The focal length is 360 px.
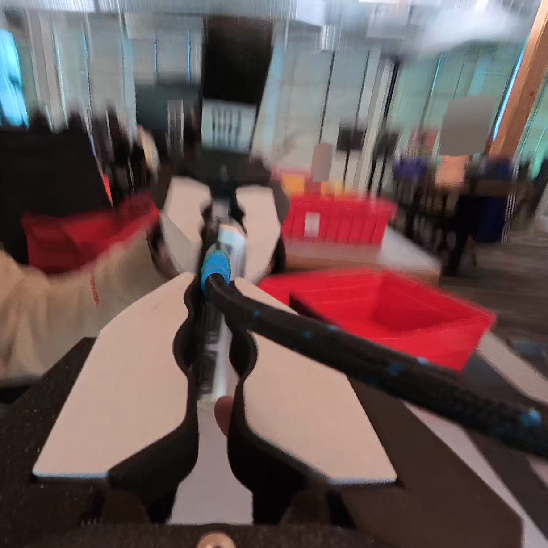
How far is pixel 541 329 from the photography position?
2731 millimetres

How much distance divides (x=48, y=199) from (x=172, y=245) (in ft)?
3.661

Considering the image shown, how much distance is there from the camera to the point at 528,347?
2365 mm

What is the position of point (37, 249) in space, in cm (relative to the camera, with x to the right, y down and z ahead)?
(-65.5, -6.8, 90.8)

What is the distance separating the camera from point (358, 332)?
685mm

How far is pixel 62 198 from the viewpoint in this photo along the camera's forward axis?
1120mm

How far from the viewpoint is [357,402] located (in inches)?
3.15

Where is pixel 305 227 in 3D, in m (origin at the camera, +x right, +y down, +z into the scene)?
(0.075, -0.125, 1.045)

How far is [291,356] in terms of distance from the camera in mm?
91

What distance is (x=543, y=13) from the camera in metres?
4.063

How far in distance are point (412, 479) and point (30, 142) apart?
1.334m

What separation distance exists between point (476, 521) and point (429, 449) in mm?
13

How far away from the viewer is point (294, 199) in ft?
4.146

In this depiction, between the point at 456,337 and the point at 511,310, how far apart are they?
9.468 ft

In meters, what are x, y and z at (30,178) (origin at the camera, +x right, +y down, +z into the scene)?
(-0.751, -0.292, 1.027)

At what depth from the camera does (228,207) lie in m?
0.273
